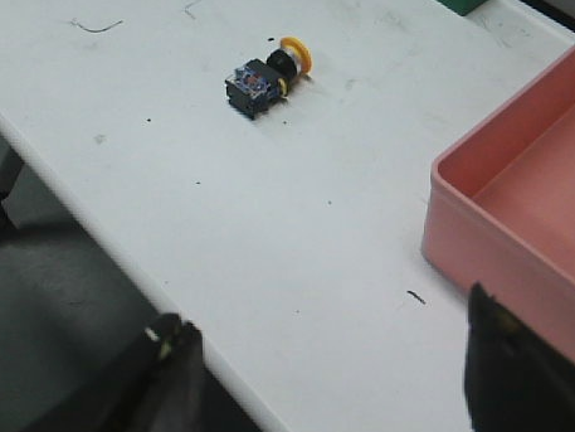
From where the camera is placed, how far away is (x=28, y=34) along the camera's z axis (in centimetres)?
59.1

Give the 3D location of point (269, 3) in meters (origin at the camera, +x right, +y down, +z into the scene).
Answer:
(-0.018, -0.218, 0.627)

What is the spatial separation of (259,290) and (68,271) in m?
0.925

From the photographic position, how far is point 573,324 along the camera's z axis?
36.9cm

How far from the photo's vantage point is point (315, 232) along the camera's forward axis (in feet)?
1.579

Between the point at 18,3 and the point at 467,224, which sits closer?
the point at 467,224

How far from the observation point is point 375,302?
0.449 m

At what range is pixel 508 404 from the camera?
0.301 feet

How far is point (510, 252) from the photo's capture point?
0.371m

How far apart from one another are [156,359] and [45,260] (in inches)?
50.67

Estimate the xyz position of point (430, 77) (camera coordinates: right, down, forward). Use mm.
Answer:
(136, -131, 575)

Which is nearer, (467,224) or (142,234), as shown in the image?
(467,224)

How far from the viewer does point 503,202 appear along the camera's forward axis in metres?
0.490

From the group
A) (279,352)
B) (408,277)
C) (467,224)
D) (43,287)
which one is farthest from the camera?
(43,287)

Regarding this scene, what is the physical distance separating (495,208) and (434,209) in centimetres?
10.4

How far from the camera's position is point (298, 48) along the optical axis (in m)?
0.545

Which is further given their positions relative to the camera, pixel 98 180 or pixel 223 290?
pixel 98 180

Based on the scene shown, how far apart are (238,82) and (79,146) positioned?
0.141m

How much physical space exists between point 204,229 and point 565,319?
0.856 feet

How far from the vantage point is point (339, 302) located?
0.449m

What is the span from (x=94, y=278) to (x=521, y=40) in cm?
95.6

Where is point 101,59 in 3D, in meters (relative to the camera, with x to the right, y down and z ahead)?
(-0.171, -0.144, 0.576)

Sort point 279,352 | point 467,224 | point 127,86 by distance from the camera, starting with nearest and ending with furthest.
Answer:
point 467,224, point 279,352, point 127,86
